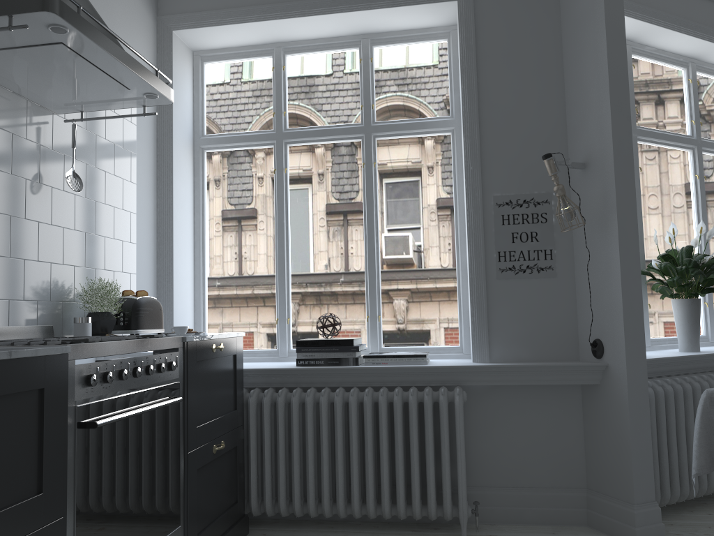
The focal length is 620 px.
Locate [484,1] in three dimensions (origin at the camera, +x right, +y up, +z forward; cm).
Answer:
(71, 150, 347)

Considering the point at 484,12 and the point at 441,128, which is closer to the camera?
the point at 484,12

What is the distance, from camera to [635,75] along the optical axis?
13.6ft

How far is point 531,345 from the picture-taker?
3290 mm

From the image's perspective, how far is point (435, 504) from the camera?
3086mm

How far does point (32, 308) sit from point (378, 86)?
94.0 inches

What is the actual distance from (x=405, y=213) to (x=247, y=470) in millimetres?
1751

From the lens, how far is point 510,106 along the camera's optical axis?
3.40 m

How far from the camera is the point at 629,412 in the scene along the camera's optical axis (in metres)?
2.93

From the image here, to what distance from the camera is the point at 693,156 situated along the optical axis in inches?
171

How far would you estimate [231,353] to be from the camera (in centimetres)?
307

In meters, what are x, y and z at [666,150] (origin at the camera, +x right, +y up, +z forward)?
(2.13, 0.81, 4.25)

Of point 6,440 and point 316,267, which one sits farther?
point 316,267

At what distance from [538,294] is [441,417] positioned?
2.77 ft

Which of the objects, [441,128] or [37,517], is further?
[441,128]

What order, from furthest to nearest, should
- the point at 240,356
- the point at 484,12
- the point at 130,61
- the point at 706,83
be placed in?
the point at 706,83, the point at 484,12, the point at 240,356, the point at 130,61

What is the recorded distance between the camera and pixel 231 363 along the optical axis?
310 cm

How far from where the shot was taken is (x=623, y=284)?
299 centimetres

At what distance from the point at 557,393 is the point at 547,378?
0.17 m

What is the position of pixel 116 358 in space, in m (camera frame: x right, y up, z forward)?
(-0.80, -0.30, 2.06)

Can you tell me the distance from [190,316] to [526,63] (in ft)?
8.13

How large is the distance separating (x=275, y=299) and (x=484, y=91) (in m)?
1.76

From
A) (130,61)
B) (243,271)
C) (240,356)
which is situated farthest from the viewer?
(243,271)
